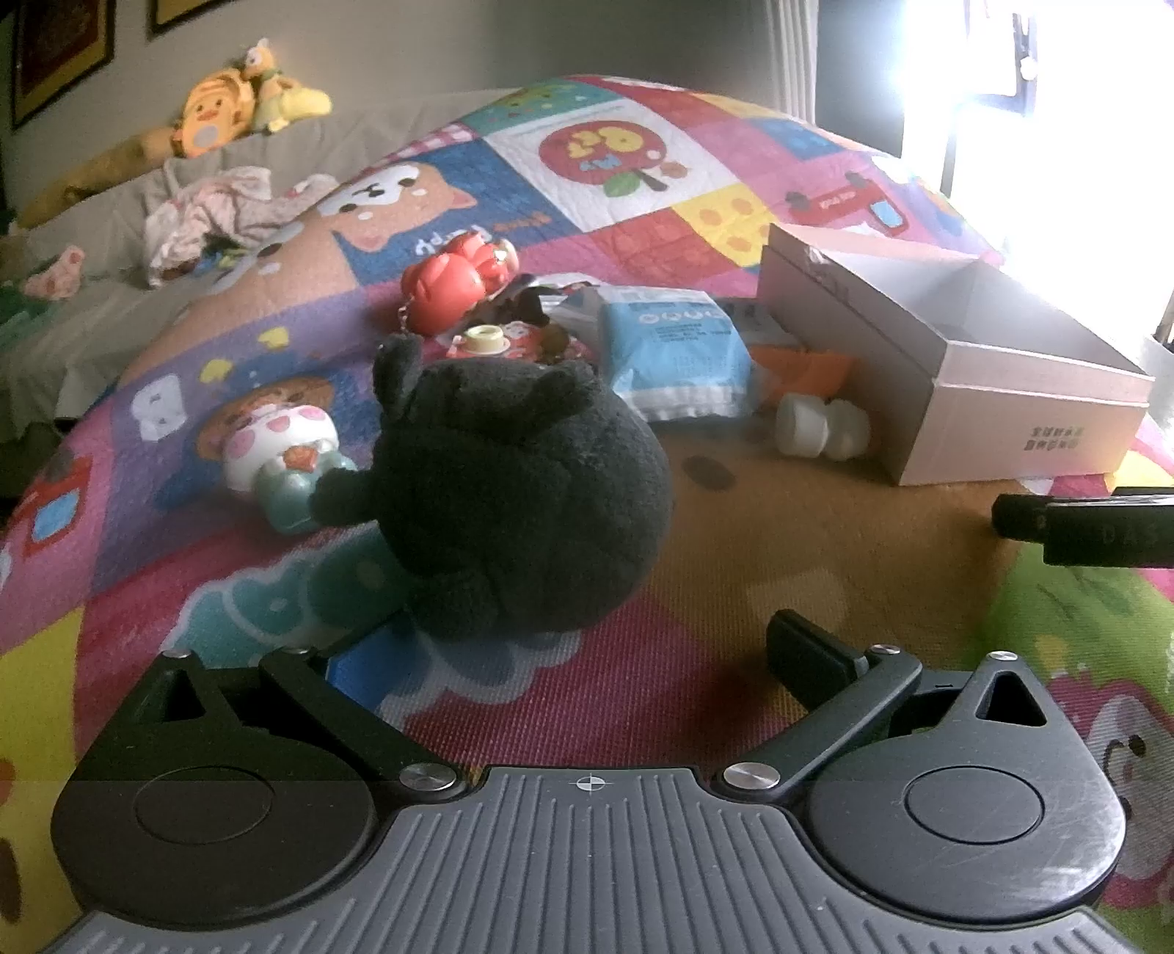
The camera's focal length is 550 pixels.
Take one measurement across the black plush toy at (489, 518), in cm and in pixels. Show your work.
Physical span ≈ 7.2 cm
Endpoints: (472, 639), (512, 360)
Apparent span = √((512 - 472)² + (639 - 360)²) = 282 px
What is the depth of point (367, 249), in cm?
36.7
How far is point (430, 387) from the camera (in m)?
0.136
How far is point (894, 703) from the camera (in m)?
0.078
